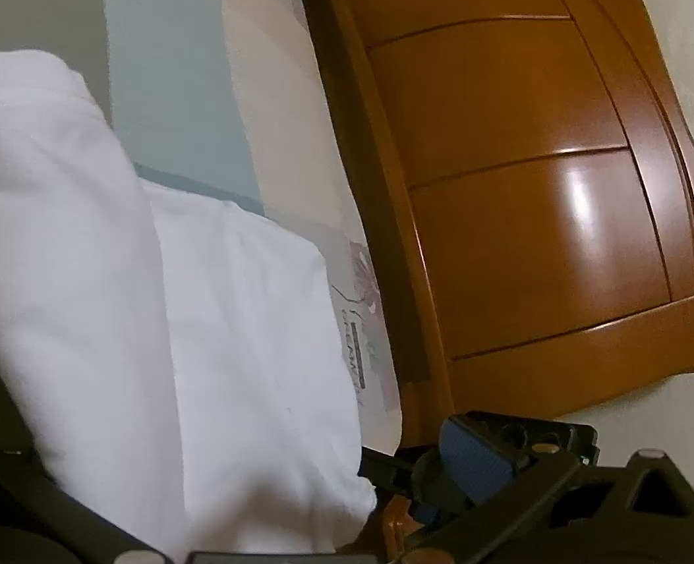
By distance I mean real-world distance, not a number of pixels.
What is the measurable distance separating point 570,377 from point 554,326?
0.08 meters

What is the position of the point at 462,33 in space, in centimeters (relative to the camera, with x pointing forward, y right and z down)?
(71.6, 19.8, -40.3)

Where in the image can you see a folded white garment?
(157,333)

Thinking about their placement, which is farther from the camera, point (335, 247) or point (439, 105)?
point (439, 105)

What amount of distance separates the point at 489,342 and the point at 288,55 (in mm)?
475

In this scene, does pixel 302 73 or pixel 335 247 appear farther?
pixel 302 73

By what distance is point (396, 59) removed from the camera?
0.73m

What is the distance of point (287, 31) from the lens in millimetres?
610

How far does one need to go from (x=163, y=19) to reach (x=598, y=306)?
0.66 meters

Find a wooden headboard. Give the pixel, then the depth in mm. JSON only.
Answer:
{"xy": [519, 155], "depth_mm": 691}

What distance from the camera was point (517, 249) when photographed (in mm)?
680

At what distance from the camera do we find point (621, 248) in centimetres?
66.3

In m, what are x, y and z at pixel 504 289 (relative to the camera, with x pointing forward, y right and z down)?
(0.678, 0.225, 0.009)

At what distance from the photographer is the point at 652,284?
0.66 metres

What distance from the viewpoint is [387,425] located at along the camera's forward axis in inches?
23.43

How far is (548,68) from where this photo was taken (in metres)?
0.70

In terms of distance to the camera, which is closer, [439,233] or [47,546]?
[47,546]

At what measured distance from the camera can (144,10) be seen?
0.29 meters

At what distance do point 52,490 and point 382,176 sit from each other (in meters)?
0.68
